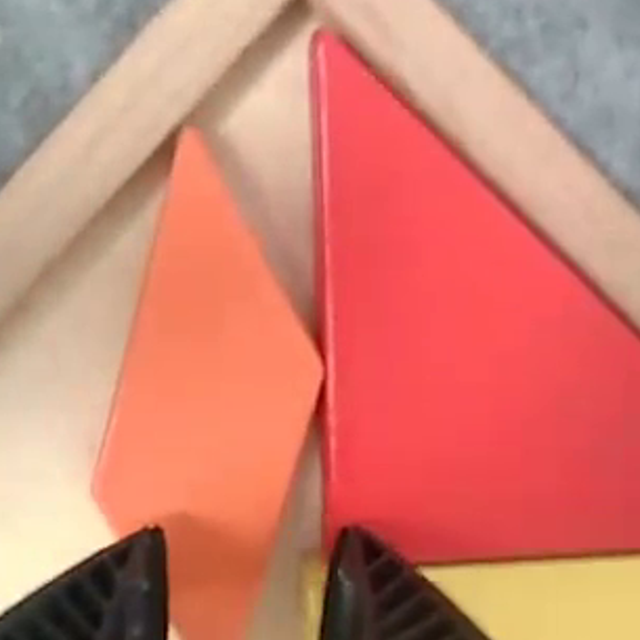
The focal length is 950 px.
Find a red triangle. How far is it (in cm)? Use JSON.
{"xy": [506, 422], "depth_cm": 12.6}
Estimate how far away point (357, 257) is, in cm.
12.2
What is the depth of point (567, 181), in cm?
12.0
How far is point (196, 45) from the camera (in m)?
0.12
